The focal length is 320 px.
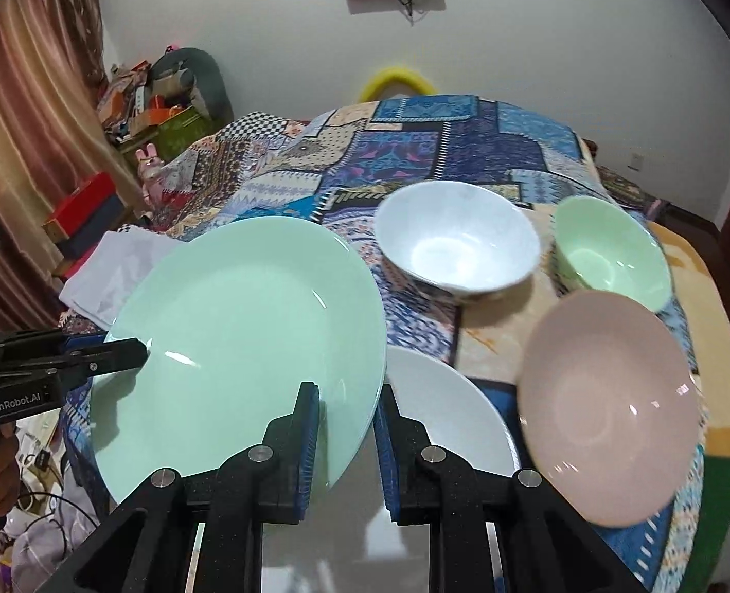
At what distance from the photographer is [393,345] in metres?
0.233

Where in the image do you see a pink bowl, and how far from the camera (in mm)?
[608, 408], 177 mm

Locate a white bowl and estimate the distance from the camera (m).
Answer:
[459,238], 0.307 m

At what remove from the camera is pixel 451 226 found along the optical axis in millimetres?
309

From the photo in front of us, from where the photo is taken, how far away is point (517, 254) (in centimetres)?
25.2

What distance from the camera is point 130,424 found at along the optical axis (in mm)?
133

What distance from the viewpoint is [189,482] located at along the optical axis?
64 mm

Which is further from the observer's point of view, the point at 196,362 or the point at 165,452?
the point at 196,362

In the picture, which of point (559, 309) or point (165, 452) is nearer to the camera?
point (165, 452)

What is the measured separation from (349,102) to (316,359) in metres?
1.584

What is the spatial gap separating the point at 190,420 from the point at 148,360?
52 millimetres

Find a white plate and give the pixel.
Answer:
(453, 418)

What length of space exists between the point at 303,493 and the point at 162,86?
1.917 meters

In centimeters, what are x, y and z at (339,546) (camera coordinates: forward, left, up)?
(14.5, 1.2, -14.7)

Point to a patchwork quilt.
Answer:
(453, 130)

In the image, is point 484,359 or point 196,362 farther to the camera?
point 484,359

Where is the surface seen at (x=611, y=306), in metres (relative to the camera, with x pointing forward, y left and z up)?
(0.181, -0.182, -0.004)

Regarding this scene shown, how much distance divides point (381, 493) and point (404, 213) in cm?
23.9

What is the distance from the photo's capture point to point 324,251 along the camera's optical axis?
0.158 metres

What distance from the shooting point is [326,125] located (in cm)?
74.9

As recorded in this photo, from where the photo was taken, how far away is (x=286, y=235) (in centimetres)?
17.1
